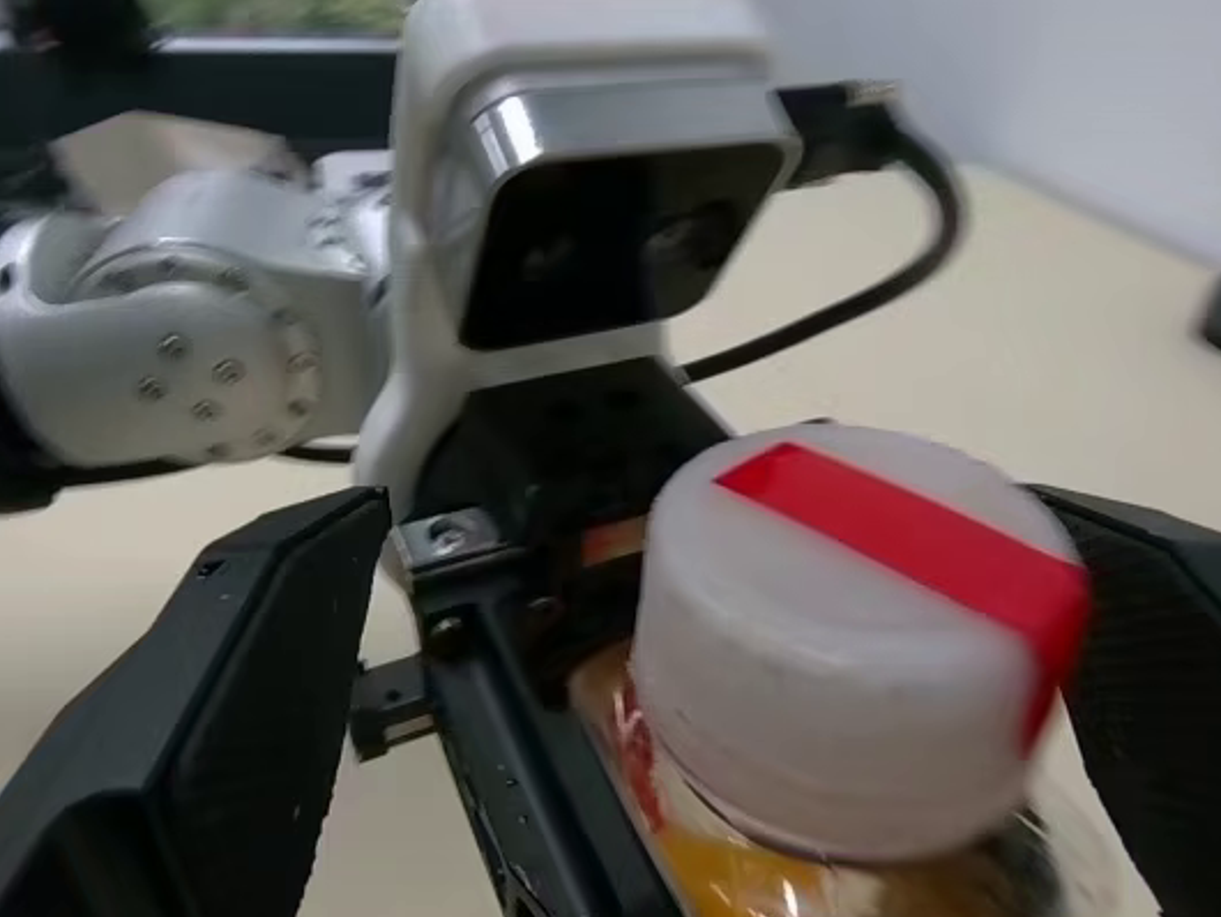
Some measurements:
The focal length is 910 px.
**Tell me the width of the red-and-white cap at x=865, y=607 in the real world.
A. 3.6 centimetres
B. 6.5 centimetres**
A. 3.6 centimetres

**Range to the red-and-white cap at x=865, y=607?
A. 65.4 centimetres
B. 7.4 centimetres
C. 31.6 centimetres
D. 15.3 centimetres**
B. 7.4 centimetres

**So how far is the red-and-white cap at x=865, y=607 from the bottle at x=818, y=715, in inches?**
0.4 inches

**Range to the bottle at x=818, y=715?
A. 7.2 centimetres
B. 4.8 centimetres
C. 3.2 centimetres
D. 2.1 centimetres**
A. 7.2 centimetres

